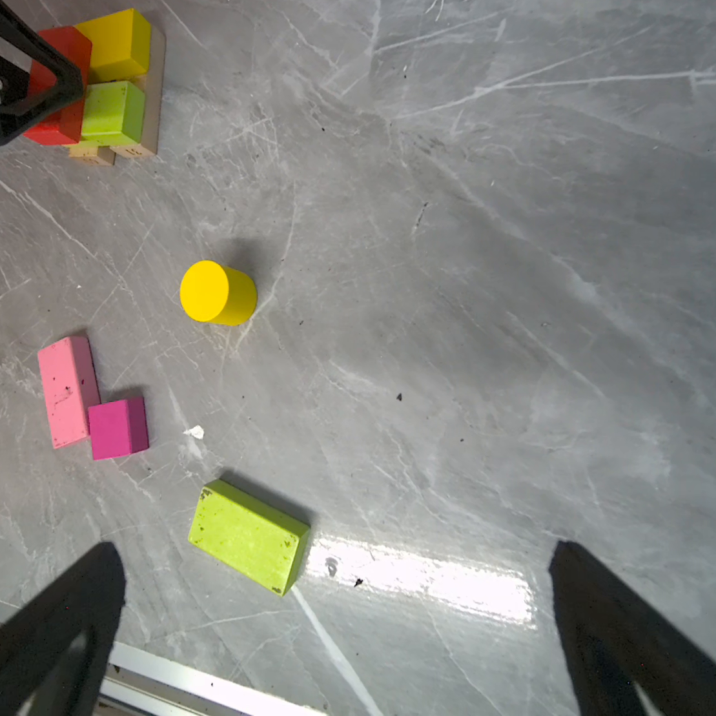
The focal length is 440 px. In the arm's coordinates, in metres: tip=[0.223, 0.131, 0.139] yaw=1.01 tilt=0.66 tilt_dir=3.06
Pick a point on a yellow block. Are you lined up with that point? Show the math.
Yellow block: pixel (119, 33)
Where the gripper would land, going straight down: (418, 454)
Error right in the image ≈ -0.167 m
Error up in the image ≈ 0.226 m
Image right, in the arm's axes = (cos(yaw), sin(yaw)) = (cos(1.01), sin(1.01)) = (0.532, 0.847)
Image up, in the arm's axes = (-sin(yaw), cos(yaw)) = (-0.847, 0.532)
Move = error right × image right + error up × image up = -0.167 × (0.532, 0.847) + 0.226 × (-0.847, 0.532) = (-0.280, -0.021) m
Goal = tip + move = (0.223, 0.131) + (-0.280, -0.021) = (-0.057, 0.110) m
Length of the move = √((-0.280)² + (-0.021)²) = 0.281 m
Lined up (within 0.02 m)? 0.281 ≥ 0.02, so no
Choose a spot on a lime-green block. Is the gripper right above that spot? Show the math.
Lime-green block: pixel (252, 536)
Where the gripper would land, going straight down: (418, 454)
Error right in the image ≈ -0.082 m
Error up in the image ≈ -0.041 m
Image right, in the arm's axes = (cos(yaw), sin(yaw)) = (cos(1.01), sin(1.01)) = (0.532, 0.847)
Image up, in the arm's axes = (-sin(yaw), cos(yaw)) = (-0.847, 0.532)
Move = error right × image right + error up × image up = -0.082 × (0.532, 0.847) + (-0.041) × (-0.847, 0.532) = (-0.009, -0.091) m
Goal = tip + move = (0.223, 0.131) + (-0.009, -0.091) = (0.214, 0.040) m
Length of the move = √((-0.009)² + (-0.091)²) = 0.091 m
Lined up (within 0.02 m)? 0.091 ≥ 0.02, so no
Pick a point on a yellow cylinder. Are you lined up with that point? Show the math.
Yellow cylinder: pixel (217, 289)
Where the gripper would land, going straight down: (418, 454)
Error right in the image ≈ -0.095 m
Error up in the image ≈ 0.077 m
Image right, in the arm's axes = (cos(yaw), sin(yaw)) = (cos(1.01), sin(1.01)) = (0.532, 0.847)
Image up, in the arm's axes = (-sin(yaw), cos(yaw)) = (-0.847, 0.532)
Move = error right × image right + error up × image up = -0.095 × (0.532, 0.847) + 0.077 × (-0.847, 0.532) = (-0.116, -0.040) m
Goal = tip + move = (0.223, 0.131) + (-0.116, -0.040) = (0.107, 0.091) m
Length of the move = √((-0.116)² + (-0.040)²) = 0.123 m
Lined up (within 0.02 m)? 0.123 ≥ 0.02, so no
